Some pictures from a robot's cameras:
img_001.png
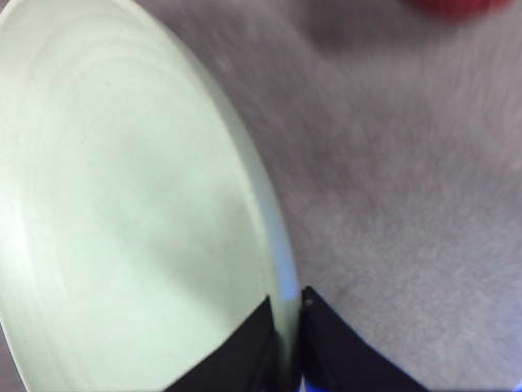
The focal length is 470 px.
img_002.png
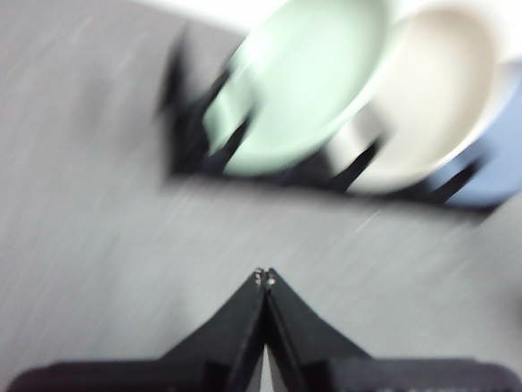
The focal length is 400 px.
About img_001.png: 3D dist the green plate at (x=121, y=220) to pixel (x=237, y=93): 10.2 centimetres
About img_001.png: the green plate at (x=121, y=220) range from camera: 20.7 centimetres
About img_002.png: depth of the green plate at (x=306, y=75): 37.6 centimetres
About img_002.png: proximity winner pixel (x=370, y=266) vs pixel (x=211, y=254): Pixel (x=211, y=254)
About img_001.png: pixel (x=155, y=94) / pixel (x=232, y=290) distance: 7.4 centimetres
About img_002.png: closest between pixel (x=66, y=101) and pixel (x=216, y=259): Pixel (x=216, y=259)
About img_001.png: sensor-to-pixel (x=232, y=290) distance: 16.8 centimetres
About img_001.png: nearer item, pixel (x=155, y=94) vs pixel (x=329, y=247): Pixel (x=155, y=94)
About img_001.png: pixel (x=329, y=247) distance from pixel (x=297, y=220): 2.3 centimetres
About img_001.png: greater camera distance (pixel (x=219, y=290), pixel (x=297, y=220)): Pixel (x=297, y=220)
